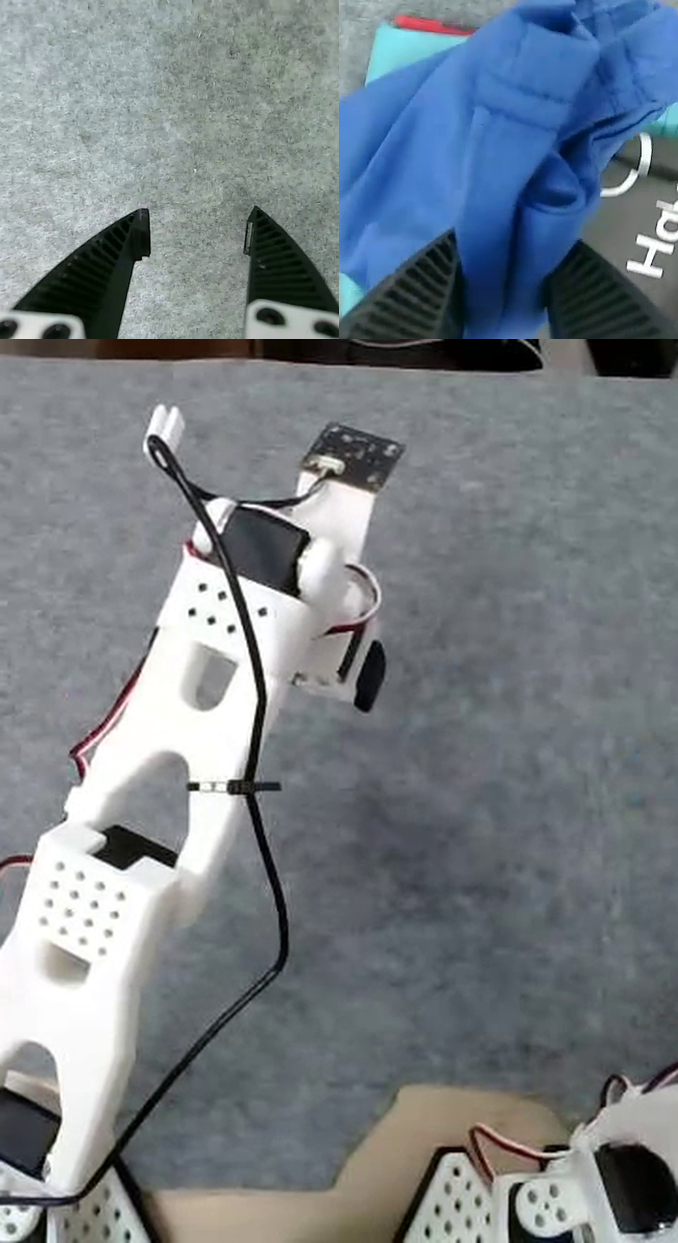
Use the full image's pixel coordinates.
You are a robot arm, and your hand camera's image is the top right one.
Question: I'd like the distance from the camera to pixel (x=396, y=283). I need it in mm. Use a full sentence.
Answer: The camera is separated from pixel (x=396, y=283) by 101 mm.

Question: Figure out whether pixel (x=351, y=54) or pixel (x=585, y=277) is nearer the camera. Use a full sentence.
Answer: Out of pixel (x=585, y=277) and pixel (x=351, y=54), closest to the camera is pixel (x=585, y=277).

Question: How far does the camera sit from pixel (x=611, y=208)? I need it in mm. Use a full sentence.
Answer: Pixel (x=611, y=208) has a depth from the camera of 277 mm.

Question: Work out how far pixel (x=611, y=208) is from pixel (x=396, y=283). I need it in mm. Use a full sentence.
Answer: Between pixel (x=611, y=208) and pixel (x=396, y=283), the distance is 196 mm.

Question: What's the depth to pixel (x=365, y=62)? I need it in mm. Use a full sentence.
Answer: From where the picture was taken, pixel (x=365, y=62) is about 272 mm away.

